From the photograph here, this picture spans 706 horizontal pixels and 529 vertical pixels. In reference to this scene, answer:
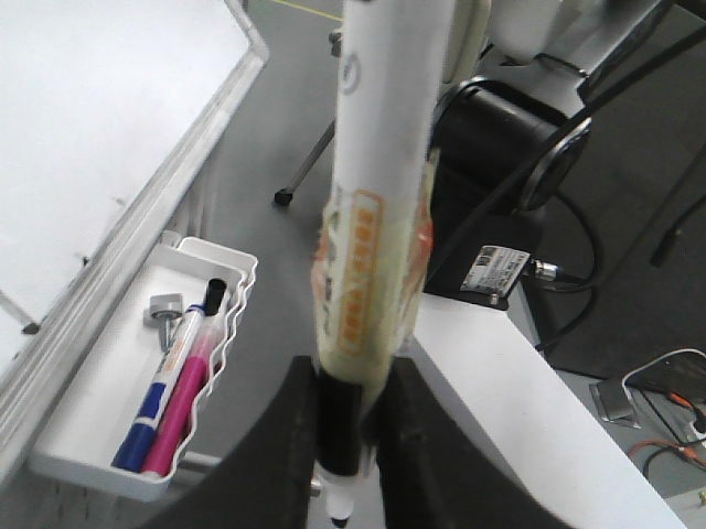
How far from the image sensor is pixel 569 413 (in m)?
0.44

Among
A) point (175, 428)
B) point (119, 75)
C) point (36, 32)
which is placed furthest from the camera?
point (175, 428)

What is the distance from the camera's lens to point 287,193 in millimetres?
1885

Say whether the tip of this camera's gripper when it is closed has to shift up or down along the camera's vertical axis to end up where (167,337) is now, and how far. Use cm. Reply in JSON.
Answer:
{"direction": "down", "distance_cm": 4.0}

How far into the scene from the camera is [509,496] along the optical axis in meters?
0.07

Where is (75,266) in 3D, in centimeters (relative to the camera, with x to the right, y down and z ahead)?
(-11.3, 1.0, 22.2)

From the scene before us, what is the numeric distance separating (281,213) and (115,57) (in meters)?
1.56

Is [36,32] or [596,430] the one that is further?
[596,430]

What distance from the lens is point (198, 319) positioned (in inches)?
17.00

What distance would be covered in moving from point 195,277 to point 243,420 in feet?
2.79

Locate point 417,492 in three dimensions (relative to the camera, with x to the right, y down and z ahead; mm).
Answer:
(8, 33, 73)

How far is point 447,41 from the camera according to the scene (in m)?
0.08

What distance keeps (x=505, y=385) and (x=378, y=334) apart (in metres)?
0.36

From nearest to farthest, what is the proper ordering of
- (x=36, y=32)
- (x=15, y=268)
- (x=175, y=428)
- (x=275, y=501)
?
(x=275, y=501) < (x=15, y=268) < (x=36, y=32) < (x=175, y=428)

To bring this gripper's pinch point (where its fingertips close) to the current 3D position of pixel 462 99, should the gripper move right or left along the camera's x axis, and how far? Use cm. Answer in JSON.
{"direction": "right", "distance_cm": 7.8}

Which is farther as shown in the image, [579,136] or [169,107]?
[579,136]

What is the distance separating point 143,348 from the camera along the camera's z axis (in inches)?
16.16

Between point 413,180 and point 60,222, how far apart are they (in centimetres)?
18.9

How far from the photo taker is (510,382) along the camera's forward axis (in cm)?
43.2

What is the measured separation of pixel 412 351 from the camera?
1.405ft

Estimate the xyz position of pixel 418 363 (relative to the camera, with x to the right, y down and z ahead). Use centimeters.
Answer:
(5.1, 9.5, 42.8)

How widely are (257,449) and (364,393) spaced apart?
3.2 cm

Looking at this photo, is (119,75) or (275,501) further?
(119,75)

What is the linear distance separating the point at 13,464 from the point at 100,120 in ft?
0.53

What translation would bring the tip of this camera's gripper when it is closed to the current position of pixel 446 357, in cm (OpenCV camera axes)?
(7.2, 5.6, 30.5)

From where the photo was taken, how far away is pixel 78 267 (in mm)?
224

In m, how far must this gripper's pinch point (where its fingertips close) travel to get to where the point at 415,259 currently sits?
0.03
